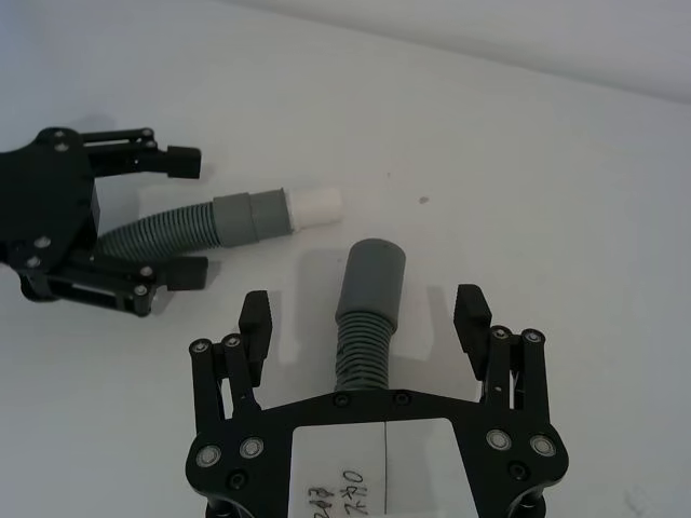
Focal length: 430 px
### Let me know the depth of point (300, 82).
28.7 cm

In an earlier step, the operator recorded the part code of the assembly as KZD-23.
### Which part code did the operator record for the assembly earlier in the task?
KZD-23.

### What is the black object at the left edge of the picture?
It is a black robotic gripper with two fingers.

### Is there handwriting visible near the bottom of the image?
Yes, there is.

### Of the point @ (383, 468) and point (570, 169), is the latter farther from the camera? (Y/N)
Y

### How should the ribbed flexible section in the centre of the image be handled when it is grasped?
Gently, without crushing or kinking it.

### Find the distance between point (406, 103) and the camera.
26.9 cm

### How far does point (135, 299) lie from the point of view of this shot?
16.8 cm

